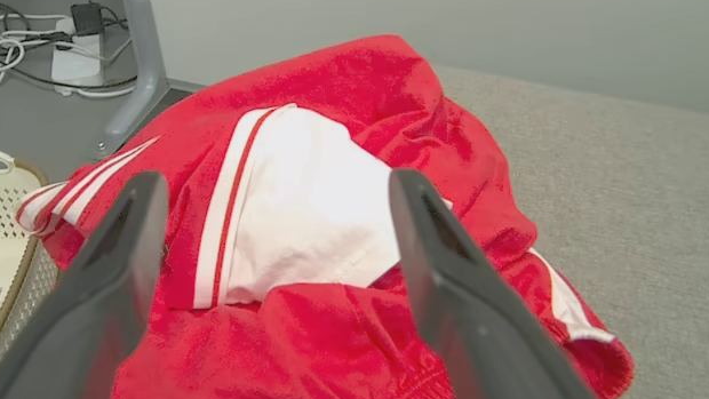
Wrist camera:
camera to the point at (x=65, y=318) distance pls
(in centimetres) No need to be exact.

7 centimetres.

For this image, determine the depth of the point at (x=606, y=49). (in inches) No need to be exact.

28 inches from the camera.

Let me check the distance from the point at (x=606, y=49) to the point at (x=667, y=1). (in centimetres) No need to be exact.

Straight line: 8 centimetres.

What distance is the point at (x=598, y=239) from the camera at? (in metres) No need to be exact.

0.36 metres or so.

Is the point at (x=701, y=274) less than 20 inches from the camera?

yep

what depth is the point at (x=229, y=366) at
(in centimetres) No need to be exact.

I'd say 24 centimetres.

